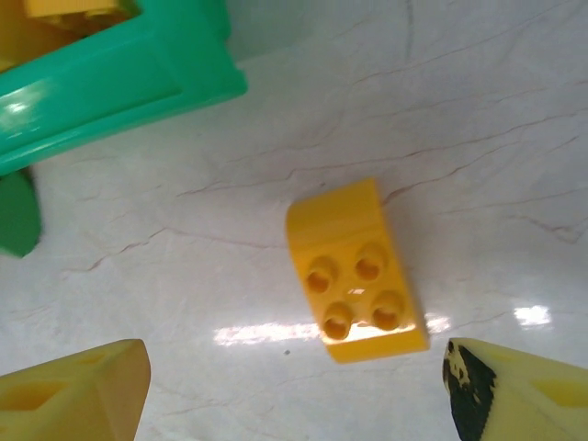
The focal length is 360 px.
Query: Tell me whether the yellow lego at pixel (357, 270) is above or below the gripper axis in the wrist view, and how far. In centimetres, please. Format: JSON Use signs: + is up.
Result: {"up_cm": 1.1}
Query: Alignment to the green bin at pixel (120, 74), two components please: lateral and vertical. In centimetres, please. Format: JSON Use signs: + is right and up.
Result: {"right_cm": -4.8, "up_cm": 6.5}
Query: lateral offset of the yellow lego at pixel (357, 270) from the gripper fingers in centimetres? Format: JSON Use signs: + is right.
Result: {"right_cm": 1.9}
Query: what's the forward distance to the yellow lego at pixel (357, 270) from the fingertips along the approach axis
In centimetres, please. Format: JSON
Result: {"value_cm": 2.4}
